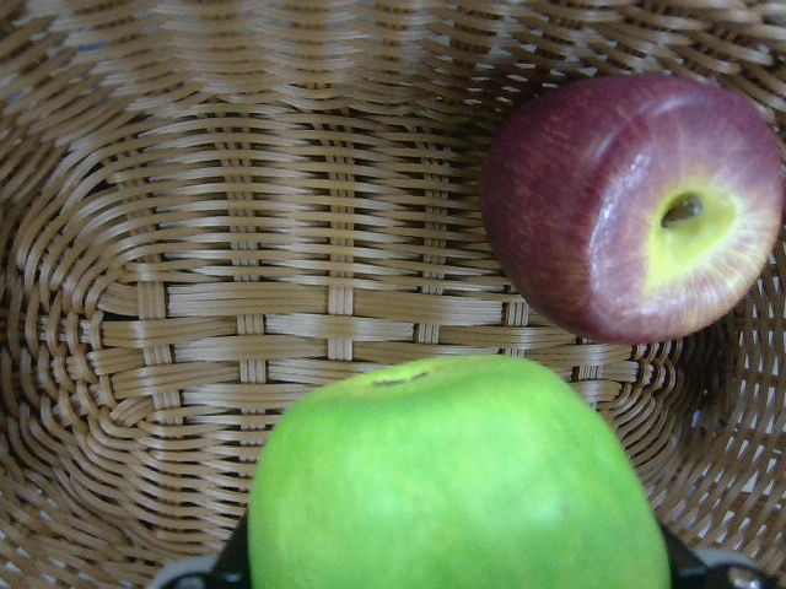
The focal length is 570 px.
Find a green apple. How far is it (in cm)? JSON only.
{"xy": [451, 471], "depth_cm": 11.7}
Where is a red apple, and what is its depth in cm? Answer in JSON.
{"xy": [631, 189], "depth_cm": 14.1}
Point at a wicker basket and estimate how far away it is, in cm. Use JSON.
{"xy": [241, 226], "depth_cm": 19.2}
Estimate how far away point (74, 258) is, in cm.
18.3
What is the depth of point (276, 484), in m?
0.126
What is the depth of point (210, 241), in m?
0.190
